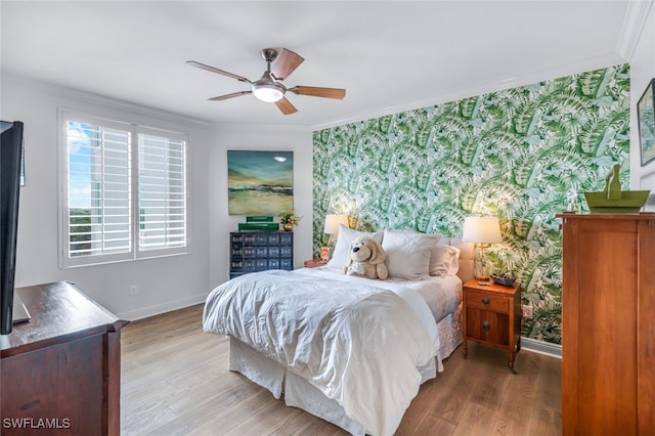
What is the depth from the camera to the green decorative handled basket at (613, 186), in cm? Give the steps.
Edges: (584, 194), (649, 191)
Actual size across the line of sight: about 35.7 cm
Size in the image = sqrt((649 - 584)^2 + (194 - 191)^2) = 65 px
Focal length: about 300 px
Depth = focal length * actual size / size in the image = 300 * 35.7 / 65 = 164.8 cm
